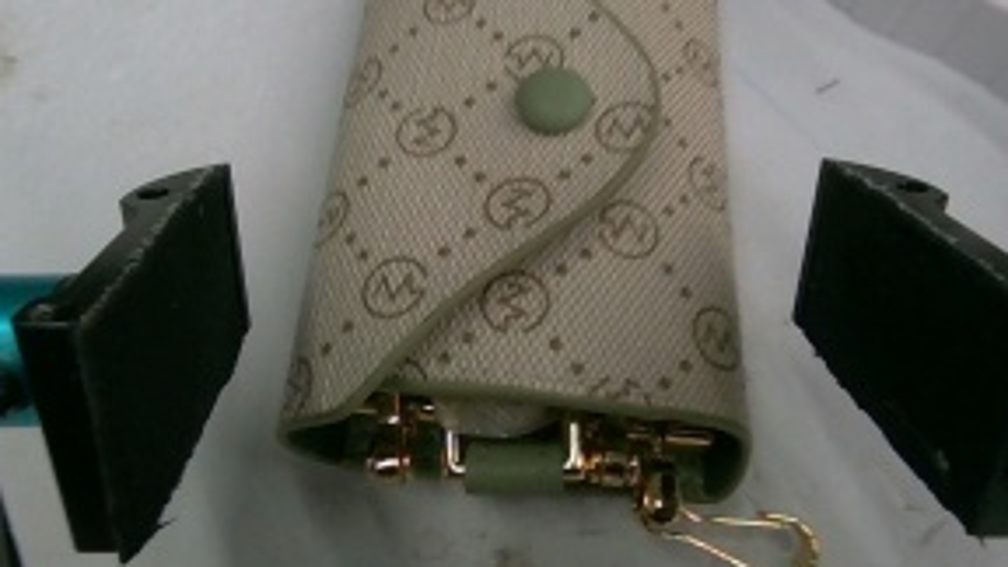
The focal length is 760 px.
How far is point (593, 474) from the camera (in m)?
0.096
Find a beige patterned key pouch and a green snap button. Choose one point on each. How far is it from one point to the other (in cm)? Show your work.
Beige patterned key pouch: at (516, 362), depth ≈ 9.1 cm
Green snap button: at (551, 99), depth ≈ 10.1 cm
Offset in the image plane ≈ 3.4 cm
Depth offset = 10.1 - 9.1 = 1.0 cm
Total distance = sqrt(offset in the image plane^2 + depth offset^2) = sqrt(3.4^2 + 1.0^2) = 3.5 cm
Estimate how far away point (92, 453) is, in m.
0.071
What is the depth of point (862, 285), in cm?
8.8
